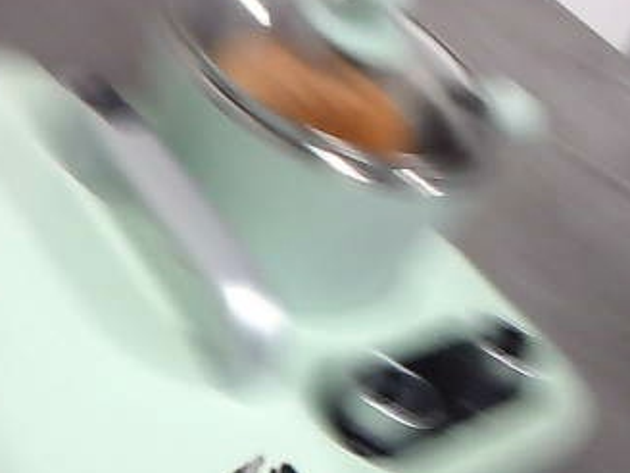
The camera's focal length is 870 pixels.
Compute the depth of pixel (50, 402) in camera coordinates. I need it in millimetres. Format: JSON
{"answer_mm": 283}
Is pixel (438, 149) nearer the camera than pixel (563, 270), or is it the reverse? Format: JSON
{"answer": "pixel (438, 149)"}
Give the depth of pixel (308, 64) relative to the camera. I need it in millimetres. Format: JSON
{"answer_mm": 410}
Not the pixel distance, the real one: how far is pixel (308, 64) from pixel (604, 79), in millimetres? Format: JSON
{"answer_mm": 596}
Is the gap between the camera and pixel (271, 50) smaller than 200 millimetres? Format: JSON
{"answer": false}
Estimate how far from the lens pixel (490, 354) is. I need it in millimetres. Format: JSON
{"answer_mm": 406}
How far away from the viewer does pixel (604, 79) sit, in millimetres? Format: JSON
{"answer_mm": 921}
